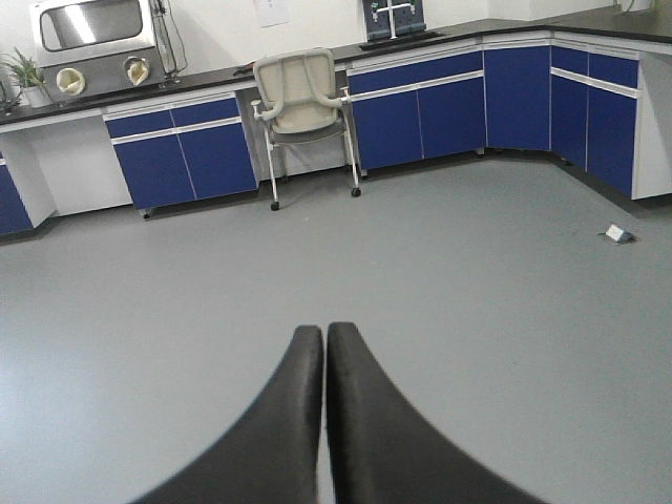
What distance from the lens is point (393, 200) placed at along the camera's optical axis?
2824mm

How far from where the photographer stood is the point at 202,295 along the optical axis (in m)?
2.181

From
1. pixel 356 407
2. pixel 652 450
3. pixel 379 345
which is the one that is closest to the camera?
pixel 356 407

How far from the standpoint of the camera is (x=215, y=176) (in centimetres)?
316.4

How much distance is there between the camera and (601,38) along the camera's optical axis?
7.368 feet

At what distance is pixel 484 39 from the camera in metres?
2.930

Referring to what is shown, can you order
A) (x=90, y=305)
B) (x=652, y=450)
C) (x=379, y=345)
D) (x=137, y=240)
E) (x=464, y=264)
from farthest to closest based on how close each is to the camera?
(x=137, y=240) > (x=90, y=305) > (x=464, y=264) > (x=379, y=345) > (x=652, y=450)

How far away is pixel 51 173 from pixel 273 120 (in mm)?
1575

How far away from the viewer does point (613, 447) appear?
1.167 metres

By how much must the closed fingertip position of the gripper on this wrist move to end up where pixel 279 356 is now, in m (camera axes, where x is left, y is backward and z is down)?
(0.145, -1.576, 0.388)

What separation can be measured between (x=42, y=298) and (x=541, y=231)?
2.245m

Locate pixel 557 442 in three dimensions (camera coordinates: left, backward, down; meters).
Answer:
(-0.537, -1.212, 0.495)

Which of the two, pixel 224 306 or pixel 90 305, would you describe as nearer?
pixel 224 306

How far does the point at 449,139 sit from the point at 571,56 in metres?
0.819

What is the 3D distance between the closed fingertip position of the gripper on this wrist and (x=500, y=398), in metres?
1.390

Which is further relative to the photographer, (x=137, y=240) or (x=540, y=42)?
(x=137, y=240)

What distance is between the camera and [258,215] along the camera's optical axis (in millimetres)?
2976

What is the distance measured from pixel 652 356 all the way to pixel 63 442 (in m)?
1.650

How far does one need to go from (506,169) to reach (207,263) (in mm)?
1722

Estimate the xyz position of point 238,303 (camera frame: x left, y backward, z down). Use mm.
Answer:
(338, -2059, 300)

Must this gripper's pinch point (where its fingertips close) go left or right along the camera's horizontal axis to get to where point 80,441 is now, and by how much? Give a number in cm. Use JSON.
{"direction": "left", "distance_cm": 69.5}

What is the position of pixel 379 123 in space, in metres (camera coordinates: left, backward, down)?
(-0.328, -3.088, -0.624)

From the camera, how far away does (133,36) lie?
2.984 m

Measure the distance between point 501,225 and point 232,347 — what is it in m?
1.273

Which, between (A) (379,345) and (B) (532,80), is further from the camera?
(B) (532,80)

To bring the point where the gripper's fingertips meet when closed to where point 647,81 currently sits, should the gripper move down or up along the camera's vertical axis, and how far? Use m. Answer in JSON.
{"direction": "up", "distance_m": 0.603}

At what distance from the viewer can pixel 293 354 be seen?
0.322ft
